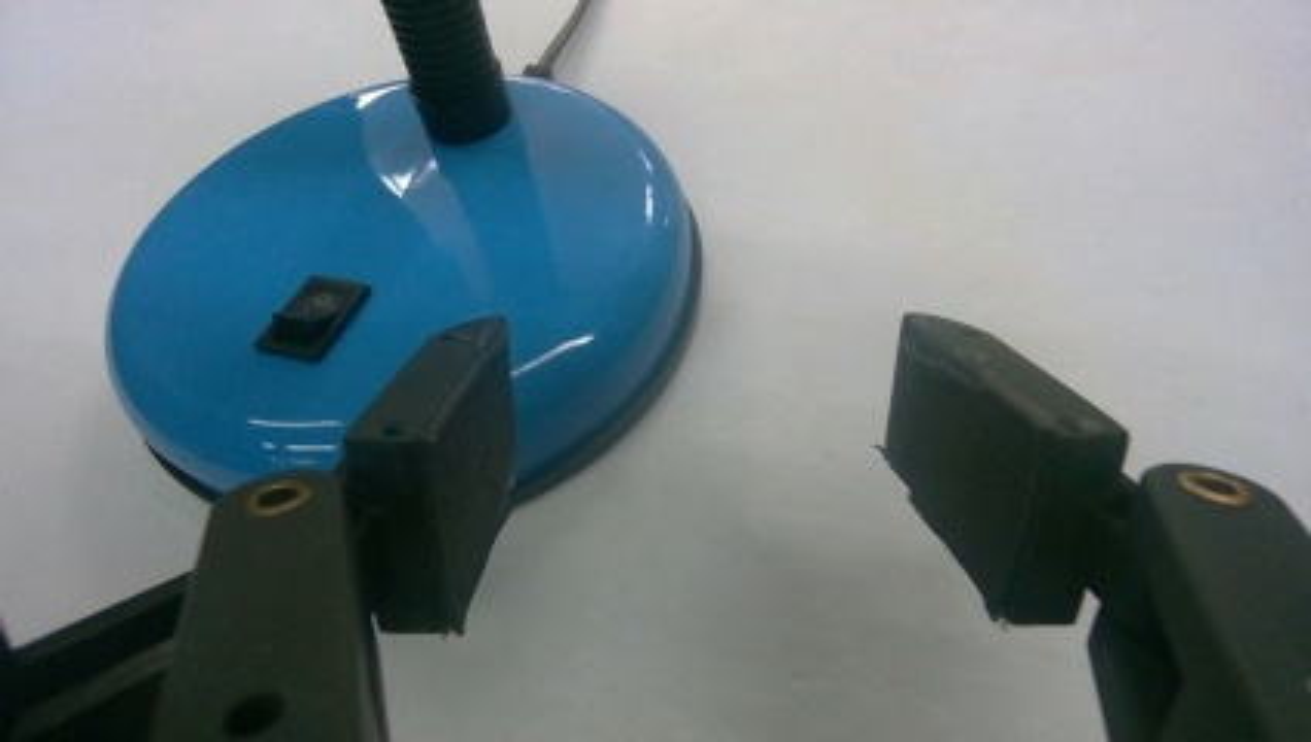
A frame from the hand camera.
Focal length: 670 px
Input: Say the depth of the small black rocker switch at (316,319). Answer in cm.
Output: approximately 13.5 cm
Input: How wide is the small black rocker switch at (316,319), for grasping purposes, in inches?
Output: approximately 0.8 in
